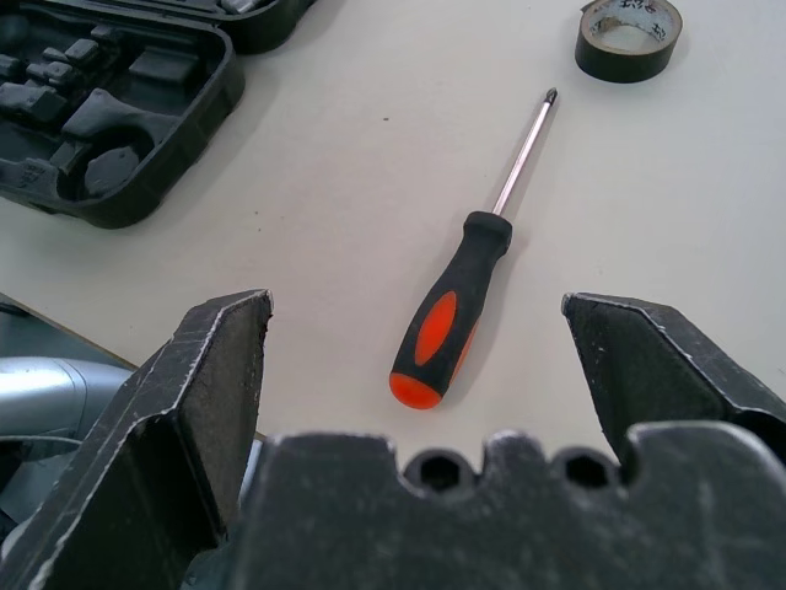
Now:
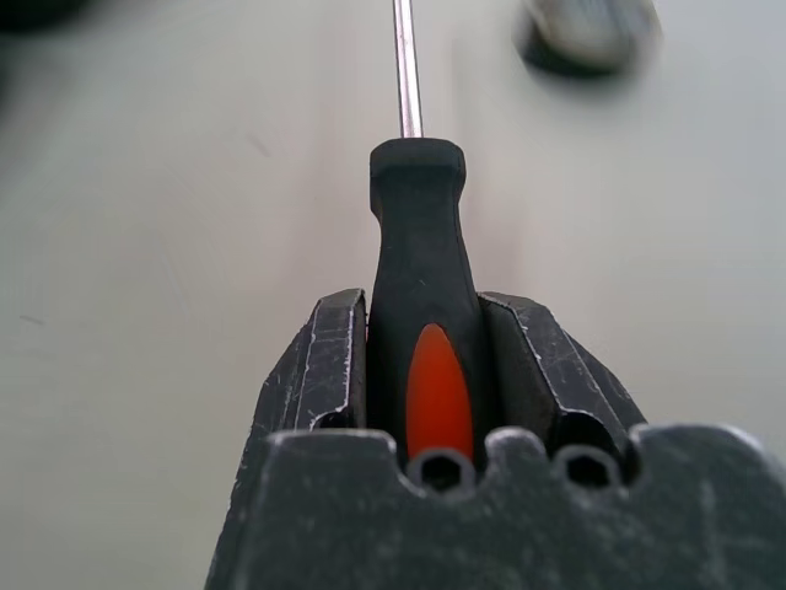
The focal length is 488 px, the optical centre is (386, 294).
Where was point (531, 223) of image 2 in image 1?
[551, 178]
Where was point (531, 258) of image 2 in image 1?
[545, 199]
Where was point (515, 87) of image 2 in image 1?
[566, 90]
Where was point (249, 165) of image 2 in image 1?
[384, 135]
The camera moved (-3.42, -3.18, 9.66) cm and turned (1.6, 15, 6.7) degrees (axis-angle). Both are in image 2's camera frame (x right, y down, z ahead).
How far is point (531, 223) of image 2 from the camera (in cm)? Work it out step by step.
Same point in image 1: (551, 178)
Lens distortion: small
Without the rotation = (551, 178) rotated by (-1.6, -15, -6.7) degrees = (404, 187)
Disparity in x = 404 - 531 = -127 px
Pixels from centre = 404 - 386 = 18 px
Depth = (focal length * move right - pixels from centre * move ahead) / disparity = (488 * (-3.42) - 18 * 9.66) / (-127) = (-1668.96 - 173.88) / (-127) = -1842.84 / (-127) = 14.5 cm
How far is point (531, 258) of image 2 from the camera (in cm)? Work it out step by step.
Same point in image 1: (545, 199)
Lens distortion: small
Without the rotation = (545, 199) rotated by (-1.6, -15, -6.7) degrees = (401, 207)
Disparity in x = 401 - 531 = -130 px
Pixels from centre = 401 - 386 = 15 px
Depth = (focal length * move right - pixels from centre * move ahead) / disparity = (488 * (-3.42) - 15 * 9.66) / (-130) = (-1668.96 - 144.9) / (-130) = -1813.86 / (-130) = 14.0 cm
